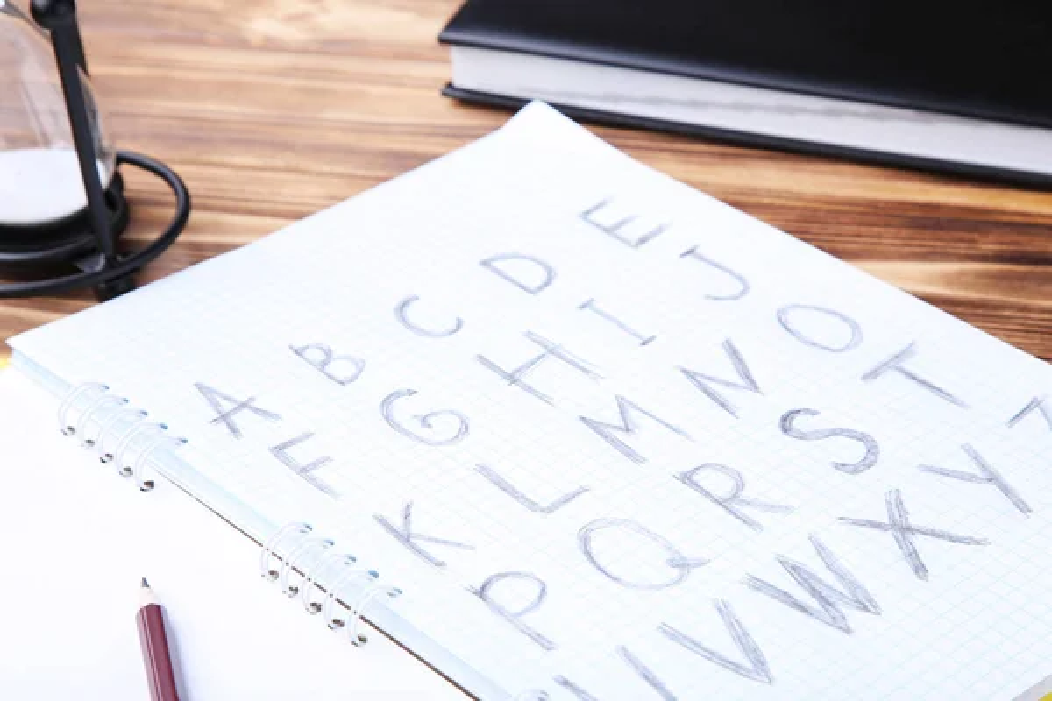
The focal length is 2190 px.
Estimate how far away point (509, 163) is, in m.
0.68
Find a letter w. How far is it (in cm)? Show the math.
Position in the image: (821, 589)
Edge pixels: (746, 575), (879, 605)
Span in the image = sqrt((879 - 746)**2 + (605 - 575)**2) = 136 px
Real span ~ 3.3 cm
Depth = focal length * real span / span in the image = 2190 * 3.3 / 136 = 53.1 cm
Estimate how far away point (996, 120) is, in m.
0.67
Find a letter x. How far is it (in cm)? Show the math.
Position in the image: (910, 531)
Edge pixels: (840, 517), (988, 544)
Span in the image = sqrt((988 - 840)**2 + (544 - 517)**2) = 150 px
Real span ~ 3.7 cm
Depth = focal length * real span / span in the image = 2190 * 3.7 / 150 = 54.0 cm
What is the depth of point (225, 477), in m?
0.56
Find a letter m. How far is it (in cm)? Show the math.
Position in the image: (626, 428)
Edge pixels: (581, 421), (686, 433)
Span in the image = sqrt((686 - 581)**2 + (433 - 421)**2) = 106 px
Real span ~ 2.8 cm
Depth = focal length * real span / span in the image = 2190 * 2.8 / 106 = 57.8 cm
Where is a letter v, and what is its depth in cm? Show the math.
Position in the image: (737, 637)
Edge pixels: (661, 624), (774, 677)
Span in the image = sqrt((774 - 661)**2 + (677 - 624)**2) = 125 px
Real span ~ 2.9 cm
Depth = focal length * real span / span in the image = 2190 * 2.9 / 125 = 50.8 cm
